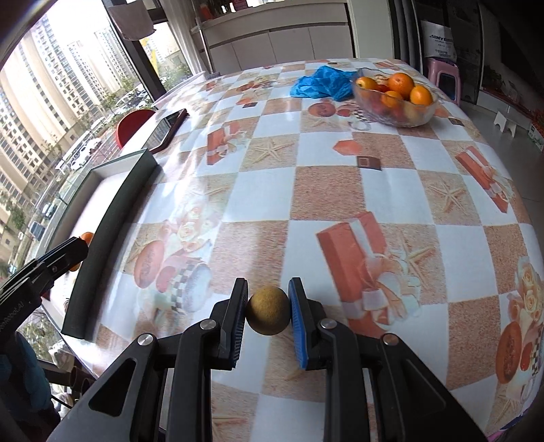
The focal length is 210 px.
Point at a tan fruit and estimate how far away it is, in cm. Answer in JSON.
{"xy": [268, 310], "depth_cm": 9.8}
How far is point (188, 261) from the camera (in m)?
0.177
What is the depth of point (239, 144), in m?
0.256
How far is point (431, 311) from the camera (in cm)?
10.3
